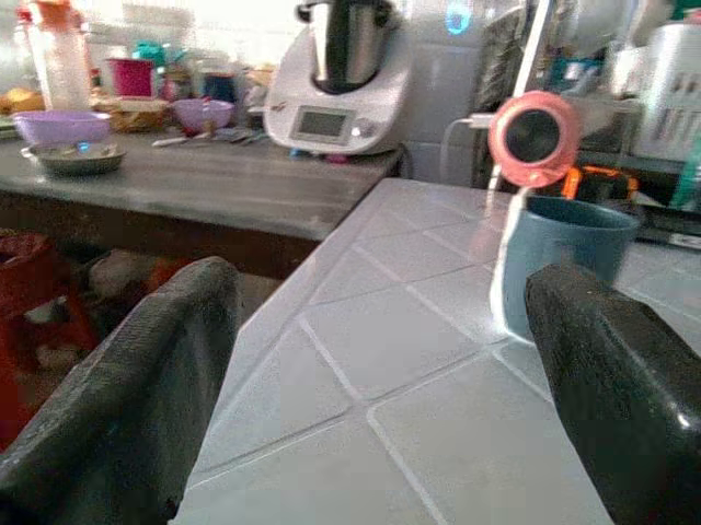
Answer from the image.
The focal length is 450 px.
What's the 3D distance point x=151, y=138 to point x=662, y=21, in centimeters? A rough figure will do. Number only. 104
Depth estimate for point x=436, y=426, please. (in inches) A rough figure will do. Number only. 9
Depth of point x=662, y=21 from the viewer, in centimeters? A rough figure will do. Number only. 83
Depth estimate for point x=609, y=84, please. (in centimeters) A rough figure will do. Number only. 84
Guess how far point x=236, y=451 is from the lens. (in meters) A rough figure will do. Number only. 0.20
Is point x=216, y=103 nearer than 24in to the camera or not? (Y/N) N
